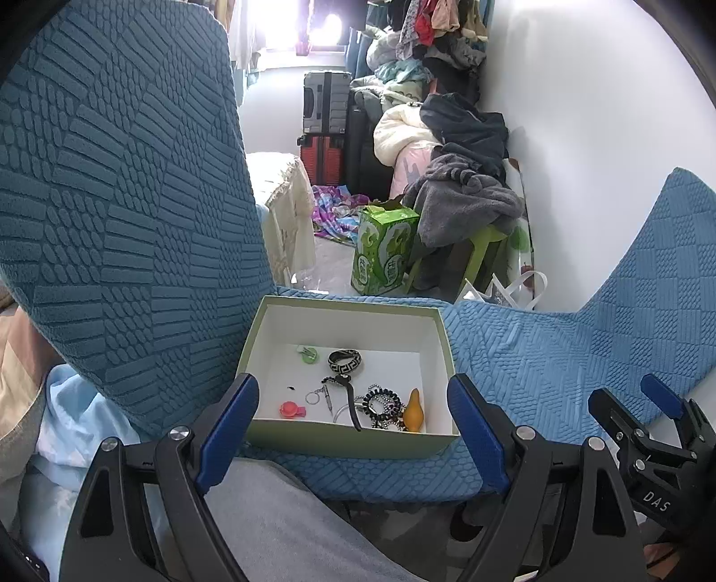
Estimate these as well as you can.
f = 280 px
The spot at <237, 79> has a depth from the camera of 113.0 cm.
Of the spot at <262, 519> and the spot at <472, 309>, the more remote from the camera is the spot at <472, 309>.
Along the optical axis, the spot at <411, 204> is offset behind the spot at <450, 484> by 69.7 cm.
